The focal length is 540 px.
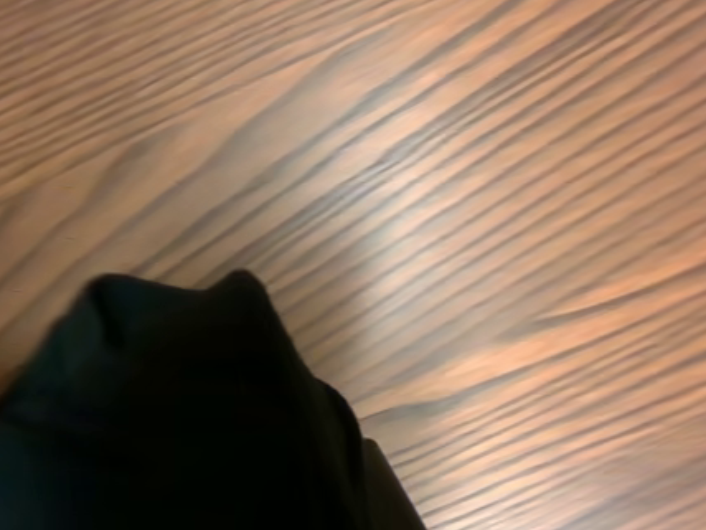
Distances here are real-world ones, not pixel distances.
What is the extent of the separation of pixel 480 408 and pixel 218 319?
0.329 feet

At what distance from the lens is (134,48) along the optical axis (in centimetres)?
19.0

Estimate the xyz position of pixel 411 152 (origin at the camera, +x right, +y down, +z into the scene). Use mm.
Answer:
(21, -41, 195)

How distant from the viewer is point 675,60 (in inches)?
7.91

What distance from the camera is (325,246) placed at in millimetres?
193

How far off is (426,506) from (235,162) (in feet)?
0.466

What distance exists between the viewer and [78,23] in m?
0.189

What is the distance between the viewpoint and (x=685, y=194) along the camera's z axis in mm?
201

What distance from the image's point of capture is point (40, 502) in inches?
7.42

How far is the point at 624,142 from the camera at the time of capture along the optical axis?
0.654 feet

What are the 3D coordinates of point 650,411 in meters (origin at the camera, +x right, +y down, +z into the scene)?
(0.110, 0.054, 0.199)

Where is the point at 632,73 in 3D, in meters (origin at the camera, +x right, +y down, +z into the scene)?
(0.103, -0.071, 0.200)

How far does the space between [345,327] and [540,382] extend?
7.4 cm

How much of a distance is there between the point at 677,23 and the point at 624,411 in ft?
0.477

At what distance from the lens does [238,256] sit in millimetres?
191

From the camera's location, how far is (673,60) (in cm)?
20.1

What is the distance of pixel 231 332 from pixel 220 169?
59 millimetres

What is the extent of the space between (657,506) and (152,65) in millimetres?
245
